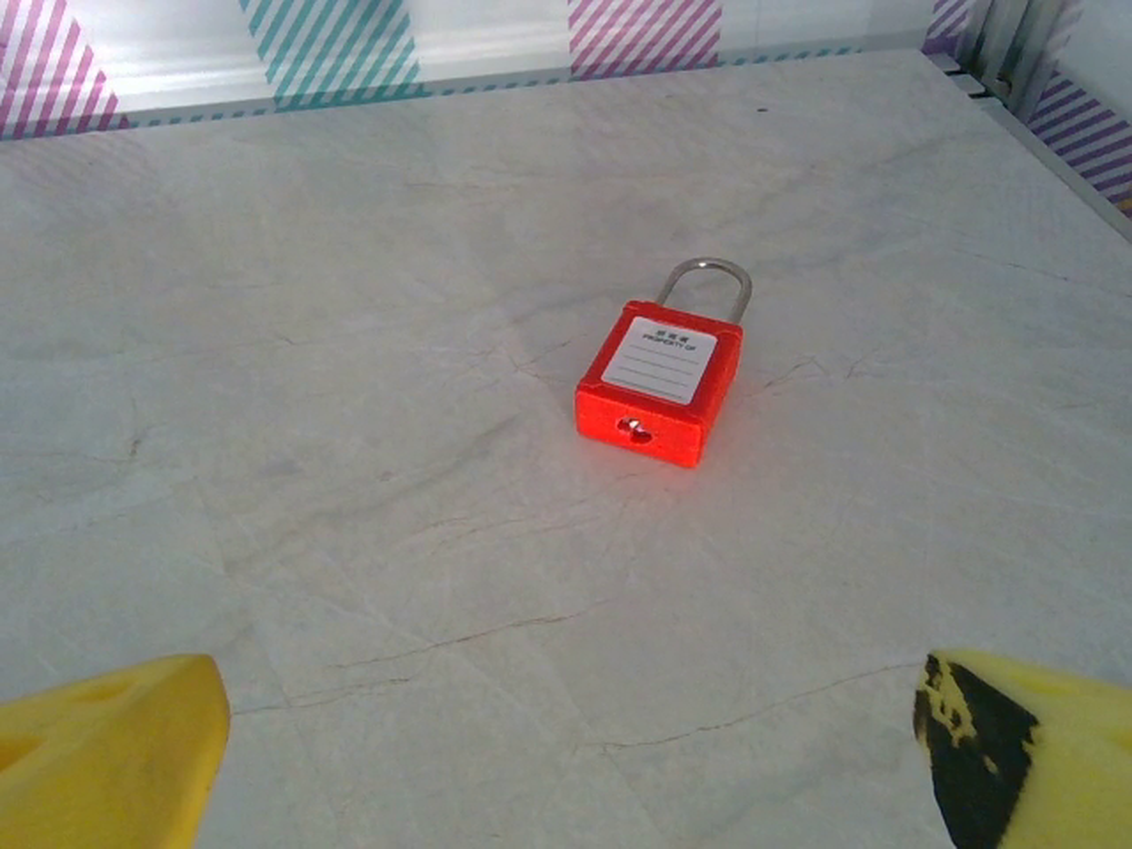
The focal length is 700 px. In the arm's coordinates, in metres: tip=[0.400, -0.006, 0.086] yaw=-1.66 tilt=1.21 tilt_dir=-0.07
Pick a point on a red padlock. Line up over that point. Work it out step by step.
Red padlock: at (655, 388)
Spot straight below the gripper: (584, 826)
Gap right in the picture ≈ 0.024 m
Gap up in the picture ≈ 0.108 m
Picture right, in the arm's axes = (cos(yaw), sin(yaw)) = (cos(-1.66), sin(-1.66)) = (-0.089, -0.996)
Picture up, in the arm's axes = (-sin(yaw), cos(yaw)) = (0.996, -0.089)
Move = gap right × picture right + gap up × picture up = 0.024 × (-0.089, -0.996) + 0.108 × (0.996, -0.089) = (0.105, -0.034) m
Goal = tip + move = (0.400, -0.006) + (0.105, -0.034) = (0.505, -0.040) m
Length of the move = √(0.105² + (-0.034)²) = 0.110 m
Lined up before the move (within 0.02 m)? 0.110 ≥ 0.02, so no
